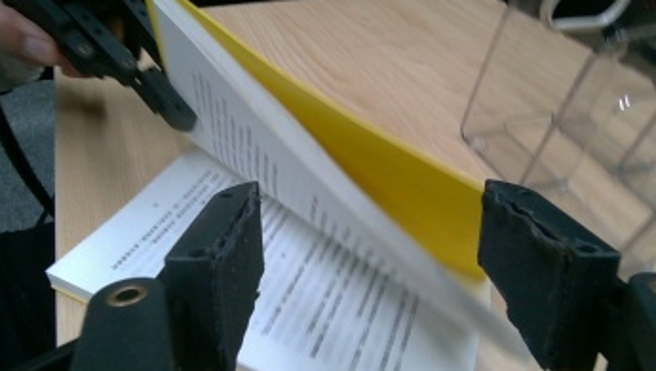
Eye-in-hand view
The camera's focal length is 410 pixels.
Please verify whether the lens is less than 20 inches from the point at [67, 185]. yes
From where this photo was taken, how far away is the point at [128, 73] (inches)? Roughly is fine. 9
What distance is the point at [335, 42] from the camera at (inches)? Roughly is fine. 19
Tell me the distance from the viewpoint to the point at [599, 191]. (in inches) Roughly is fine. 12
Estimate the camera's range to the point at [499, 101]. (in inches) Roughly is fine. 13
